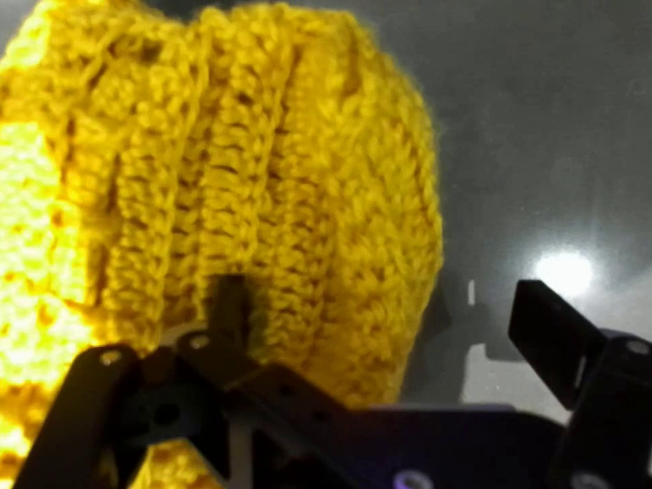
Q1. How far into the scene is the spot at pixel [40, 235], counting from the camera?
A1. About 4.9 inches

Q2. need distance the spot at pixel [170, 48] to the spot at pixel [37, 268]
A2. About 2.7 inches

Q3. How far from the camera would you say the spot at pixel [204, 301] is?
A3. About 5.3 inches

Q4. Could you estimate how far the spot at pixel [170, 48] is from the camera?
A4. About 5.1 inches

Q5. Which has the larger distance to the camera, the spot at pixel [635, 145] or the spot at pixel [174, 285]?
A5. The spot at pixel [635, 145]

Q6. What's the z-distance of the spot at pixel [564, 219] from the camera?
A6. About 7.8 inches

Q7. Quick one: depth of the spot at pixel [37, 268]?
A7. About 4.9 inches

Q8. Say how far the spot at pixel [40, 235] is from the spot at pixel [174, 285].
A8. About 1.4 inches

